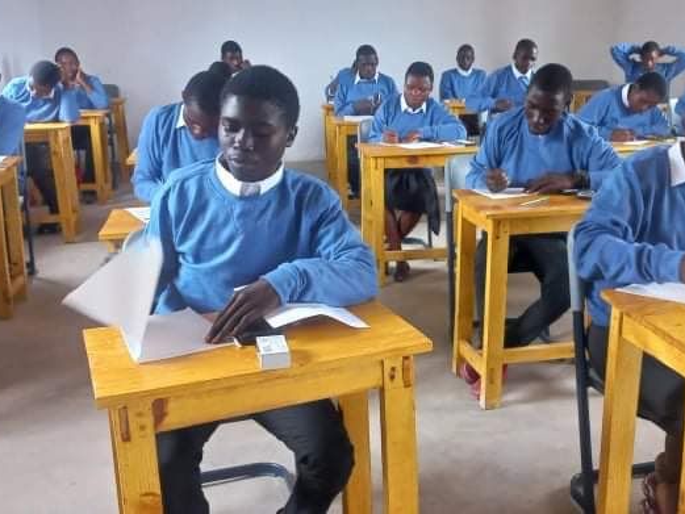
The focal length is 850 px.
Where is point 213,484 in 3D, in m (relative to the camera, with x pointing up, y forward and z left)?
(-0.67, 2.52, 0.38)

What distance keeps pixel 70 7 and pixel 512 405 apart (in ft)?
24.4

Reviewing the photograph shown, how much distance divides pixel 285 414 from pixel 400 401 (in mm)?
296

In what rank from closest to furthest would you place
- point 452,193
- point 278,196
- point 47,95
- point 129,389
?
1. point 129,389
2. point 278,196
3. point 452,193
4. point 47,95

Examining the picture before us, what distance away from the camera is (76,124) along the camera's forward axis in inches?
267

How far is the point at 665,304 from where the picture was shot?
1790 mm

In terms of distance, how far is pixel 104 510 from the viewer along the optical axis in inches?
95.4

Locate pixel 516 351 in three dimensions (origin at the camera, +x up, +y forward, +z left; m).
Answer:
(-0.35, 3.06, -0.63)

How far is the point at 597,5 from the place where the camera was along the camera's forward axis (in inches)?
380

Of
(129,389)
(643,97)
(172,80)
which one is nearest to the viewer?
(129,389)

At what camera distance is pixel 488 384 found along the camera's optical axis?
3.01 metres

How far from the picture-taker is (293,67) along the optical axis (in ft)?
30.8

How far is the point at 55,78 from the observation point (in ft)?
21.4

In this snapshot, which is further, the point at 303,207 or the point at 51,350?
the point at 51,350

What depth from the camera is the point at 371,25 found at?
9.39 meters

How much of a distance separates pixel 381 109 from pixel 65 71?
3539 millimetres

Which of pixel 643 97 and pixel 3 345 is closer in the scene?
pixel 3 345

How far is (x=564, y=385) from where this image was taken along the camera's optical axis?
319cm

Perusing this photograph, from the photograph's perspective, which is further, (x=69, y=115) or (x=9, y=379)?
(x=69, y=115)

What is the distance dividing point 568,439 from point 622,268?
992 millimetres

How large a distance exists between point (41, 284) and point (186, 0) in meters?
5.21

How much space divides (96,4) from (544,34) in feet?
16.2

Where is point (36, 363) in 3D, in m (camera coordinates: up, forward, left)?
(-0.44, 3.59, 1.25)
